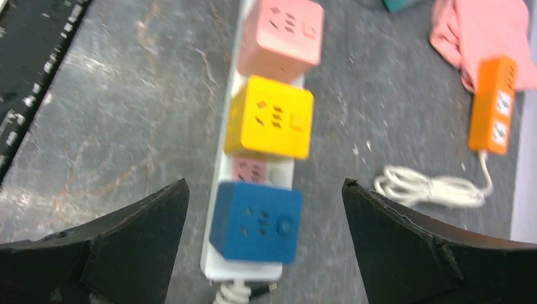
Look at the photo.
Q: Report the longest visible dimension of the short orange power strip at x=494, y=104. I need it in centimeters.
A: Maybe 15.8 centimeters.
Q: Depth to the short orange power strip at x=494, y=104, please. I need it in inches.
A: Close to 17.1 inches.
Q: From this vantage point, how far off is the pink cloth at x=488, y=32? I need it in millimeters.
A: About 474 millimeters from the camera.
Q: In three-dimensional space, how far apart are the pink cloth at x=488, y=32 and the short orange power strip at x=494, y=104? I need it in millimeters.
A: Straight line: 141 millimeters.
